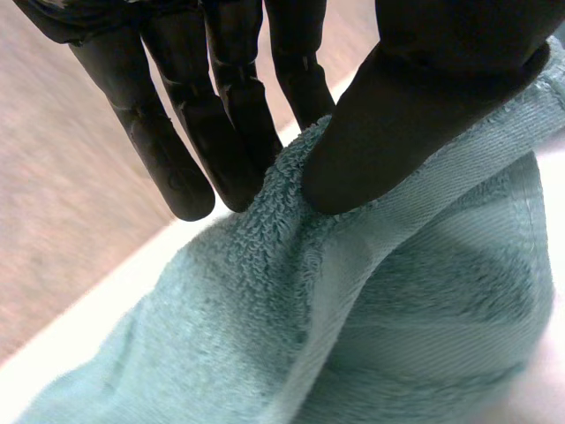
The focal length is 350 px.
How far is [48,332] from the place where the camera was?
56.2cm

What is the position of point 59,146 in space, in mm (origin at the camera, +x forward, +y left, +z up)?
(579, 377, 116)

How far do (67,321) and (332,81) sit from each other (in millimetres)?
731

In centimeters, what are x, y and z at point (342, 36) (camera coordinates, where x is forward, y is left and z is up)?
(83.0, -14.1, 42.9)

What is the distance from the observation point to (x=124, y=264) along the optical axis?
0.634m

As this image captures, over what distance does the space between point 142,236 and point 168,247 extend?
0.122m

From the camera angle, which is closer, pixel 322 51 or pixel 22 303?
pixel 22 303

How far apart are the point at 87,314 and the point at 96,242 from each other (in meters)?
0.145

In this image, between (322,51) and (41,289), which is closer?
(41,289)

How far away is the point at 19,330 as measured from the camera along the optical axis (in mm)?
578

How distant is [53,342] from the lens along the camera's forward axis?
0.510 metres

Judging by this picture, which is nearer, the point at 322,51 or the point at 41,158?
the point at 41,158

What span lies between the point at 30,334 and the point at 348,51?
2.890 ft

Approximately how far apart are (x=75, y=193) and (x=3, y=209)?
0.344ft

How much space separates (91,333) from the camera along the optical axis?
0.452m

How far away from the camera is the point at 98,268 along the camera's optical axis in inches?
24.61

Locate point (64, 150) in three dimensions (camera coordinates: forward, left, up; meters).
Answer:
(0.583, 0.372, 0.109)

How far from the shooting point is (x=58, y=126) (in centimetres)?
57.6

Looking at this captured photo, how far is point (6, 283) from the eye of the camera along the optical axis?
564 mm

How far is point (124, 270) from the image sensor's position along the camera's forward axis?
0.601 metres

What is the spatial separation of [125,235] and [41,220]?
0.441 feet
